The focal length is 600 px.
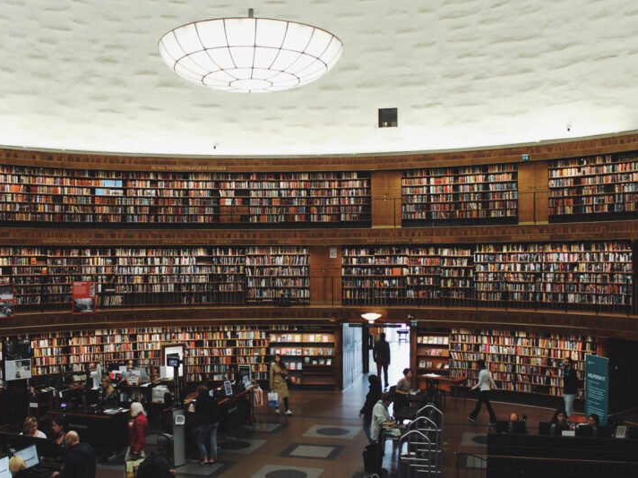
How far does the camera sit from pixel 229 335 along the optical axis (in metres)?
14.5

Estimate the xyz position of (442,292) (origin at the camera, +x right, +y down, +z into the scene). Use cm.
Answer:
(291, 126, 1423)

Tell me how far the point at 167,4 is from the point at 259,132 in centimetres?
624

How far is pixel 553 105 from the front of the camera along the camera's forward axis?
11155mm

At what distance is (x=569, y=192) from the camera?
521 inches

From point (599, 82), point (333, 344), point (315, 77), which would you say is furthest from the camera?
point (333, 344)

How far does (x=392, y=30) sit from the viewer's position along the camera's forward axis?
795 cm

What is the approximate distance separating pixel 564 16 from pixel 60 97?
8.12 metres

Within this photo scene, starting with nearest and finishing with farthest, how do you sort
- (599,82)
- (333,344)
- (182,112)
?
(599,82), (182,112), (333,344)

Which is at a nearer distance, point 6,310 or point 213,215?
point 6,310

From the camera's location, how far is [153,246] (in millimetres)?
14491

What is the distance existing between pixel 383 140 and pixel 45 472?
983 centimetres

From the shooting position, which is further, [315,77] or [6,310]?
[6,310]

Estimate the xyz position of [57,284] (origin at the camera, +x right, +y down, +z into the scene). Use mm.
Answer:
(-5992, 1038, 13594)

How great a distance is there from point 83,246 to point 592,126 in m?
11.6

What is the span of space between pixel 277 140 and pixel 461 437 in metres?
7.58

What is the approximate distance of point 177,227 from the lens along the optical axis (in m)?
14.8

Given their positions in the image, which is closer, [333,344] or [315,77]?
[315,77]

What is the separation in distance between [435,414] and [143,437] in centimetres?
473

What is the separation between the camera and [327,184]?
1497cm

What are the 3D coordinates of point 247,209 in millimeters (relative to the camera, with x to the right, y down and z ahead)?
(-1799, -757, 15057)

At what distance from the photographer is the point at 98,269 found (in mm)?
13933

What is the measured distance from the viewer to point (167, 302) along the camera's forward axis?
1457cm
